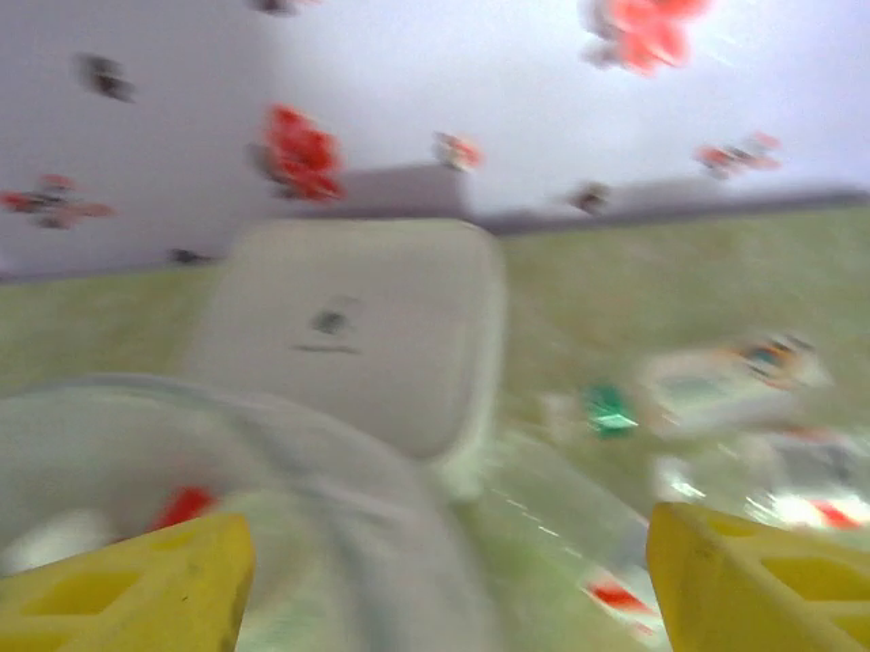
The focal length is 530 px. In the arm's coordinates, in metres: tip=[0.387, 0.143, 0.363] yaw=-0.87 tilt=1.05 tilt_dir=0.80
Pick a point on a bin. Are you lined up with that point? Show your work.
Bin: at (272, 448)
Spot straight below the gripper: below the picture
Gap right in the picture ~ -0.067 m
Gap up in the picture ~ 0.043 m
Picture right, in the arm's axes = (cos(yaw), sin(yaw)) = (cos(-0.87), sin(-0.87)) = (0.645, -0.764)
Picture up, in the arm's axes = (-sin(yaw), cos(yaw)) = (0.764, 0.645)
Move = gap right * picture right + gap up * picture up = -0.067 * (0.645, -0.764) + 0.043 * (0.764, 0.645) = (-0.010, 0.079) m
New position = tip + move = (0.387, 0.143) + (-0.010, 0.079) = (0.377, 0.222) m
Distance to move = sqrt((-0.010)**2 + 0.079**2) = 0.080 m
Lined up (within 0.02 m)? 0.080 >= 0.02, so no
